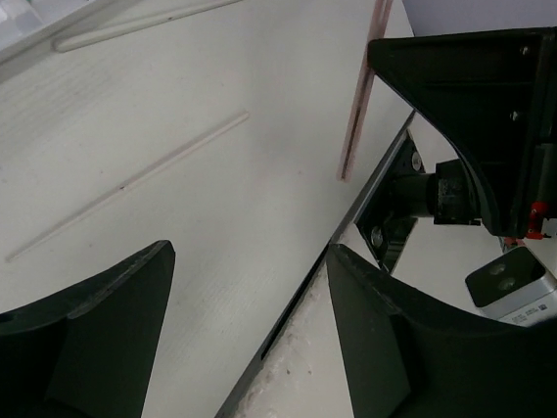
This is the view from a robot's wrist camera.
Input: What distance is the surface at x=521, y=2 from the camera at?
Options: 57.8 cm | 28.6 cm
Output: 57.8 cm
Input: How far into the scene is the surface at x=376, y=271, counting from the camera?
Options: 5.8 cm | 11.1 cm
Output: 11.1 cm
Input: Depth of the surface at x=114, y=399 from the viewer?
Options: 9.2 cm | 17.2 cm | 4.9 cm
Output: 9.2 cm
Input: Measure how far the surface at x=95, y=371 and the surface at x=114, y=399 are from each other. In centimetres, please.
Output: 1.5 cm
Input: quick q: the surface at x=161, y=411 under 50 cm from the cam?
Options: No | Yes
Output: Yes
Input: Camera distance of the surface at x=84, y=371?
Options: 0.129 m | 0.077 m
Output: 0.077 m
